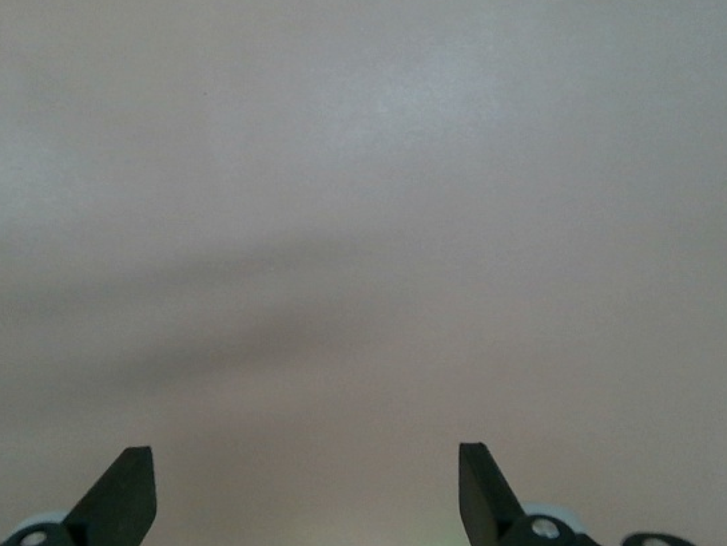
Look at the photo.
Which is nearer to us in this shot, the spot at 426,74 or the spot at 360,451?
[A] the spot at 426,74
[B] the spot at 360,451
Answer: A
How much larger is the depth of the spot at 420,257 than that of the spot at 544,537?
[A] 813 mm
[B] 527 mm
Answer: B
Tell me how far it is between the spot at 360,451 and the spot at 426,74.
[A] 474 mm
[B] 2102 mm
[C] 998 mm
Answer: A
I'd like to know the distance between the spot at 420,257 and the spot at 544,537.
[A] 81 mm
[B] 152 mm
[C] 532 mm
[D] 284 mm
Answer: C
